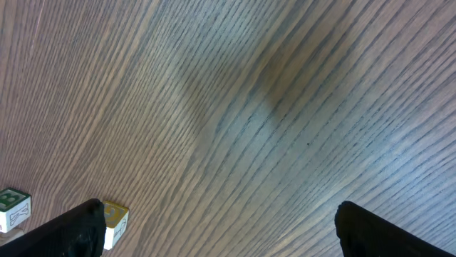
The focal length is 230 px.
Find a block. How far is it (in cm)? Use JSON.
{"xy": [15, 199], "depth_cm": 25.8}
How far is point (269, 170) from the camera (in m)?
0.207
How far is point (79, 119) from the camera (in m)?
0.221
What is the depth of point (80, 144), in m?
0.231
